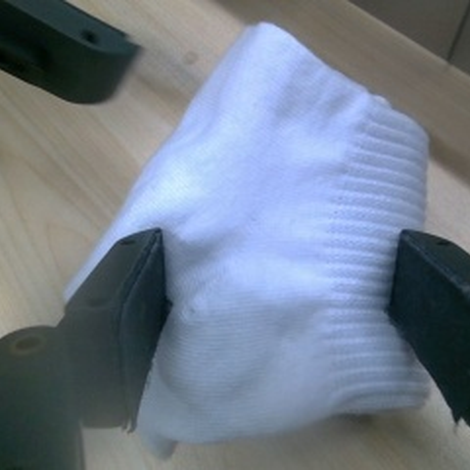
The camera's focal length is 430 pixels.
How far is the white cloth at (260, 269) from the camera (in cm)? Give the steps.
Real size ≈ 7.2 cm
Endpoints: (136, 185), (426, 382)
Size in pixels = √((426 − 136)² + (382 − 185)²) = 351 px
Depth = focal length × real size ÷ size in pixels = 430 × 7.2 ÷ 351 = 8.8 cm
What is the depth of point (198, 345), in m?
0.080
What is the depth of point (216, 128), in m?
0.087
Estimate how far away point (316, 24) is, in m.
0.161
